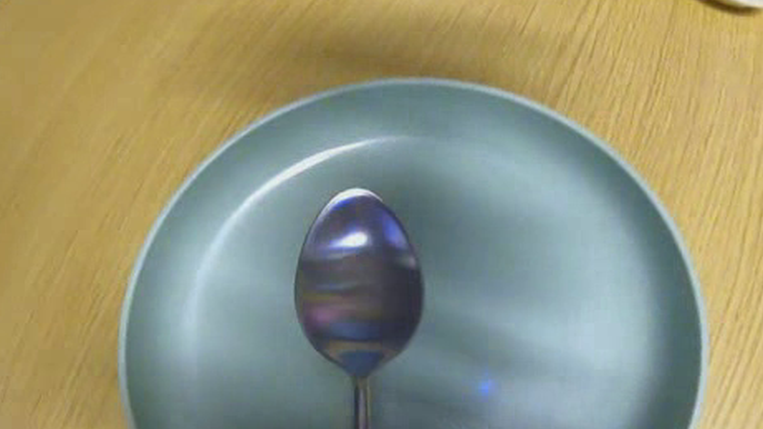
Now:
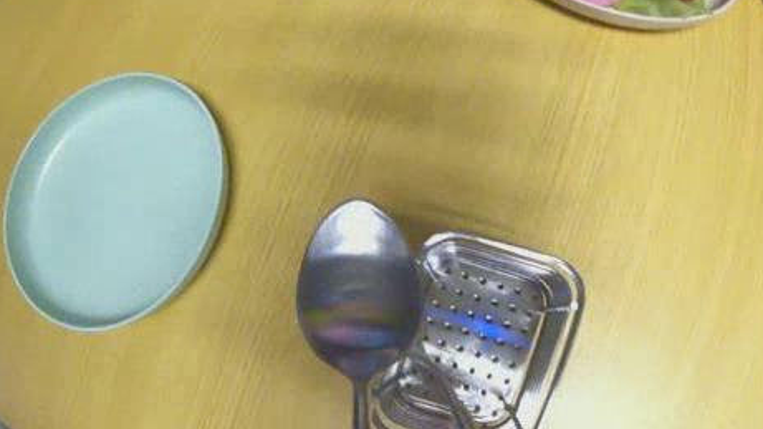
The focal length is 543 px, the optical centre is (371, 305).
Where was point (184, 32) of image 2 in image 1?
[508, 32]
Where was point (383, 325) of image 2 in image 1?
moved
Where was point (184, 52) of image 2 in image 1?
[521, 67]
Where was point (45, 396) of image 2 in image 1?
out of view
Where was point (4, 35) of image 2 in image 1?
out of view
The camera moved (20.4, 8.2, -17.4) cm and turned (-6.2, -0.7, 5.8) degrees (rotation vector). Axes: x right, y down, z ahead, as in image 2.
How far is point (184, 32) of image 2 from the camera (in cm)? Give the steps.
Same point in image 1: (508, 32)
Lens distortion: too large to triangulate
Depth ≈ 37.4 cm
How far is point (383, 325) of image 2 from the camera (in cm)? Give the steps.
Same point in image 1: it moved, so can't triangulate
Depth ≈ 15.8 cm
